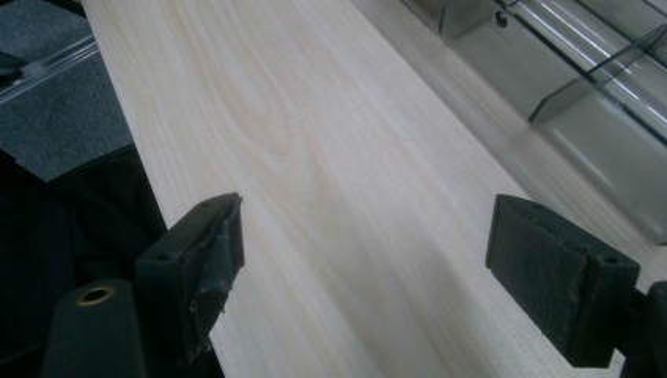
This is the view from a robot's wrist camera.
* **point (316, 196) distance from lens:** 0.15 m.
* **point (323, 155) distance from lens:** 0.15 m.
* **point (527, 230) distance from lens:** 0.08 m.
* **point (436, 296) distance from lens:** 0.13 m.
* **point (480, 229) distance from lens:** 0.13 m.
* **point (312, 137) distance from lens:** 0.16 m.
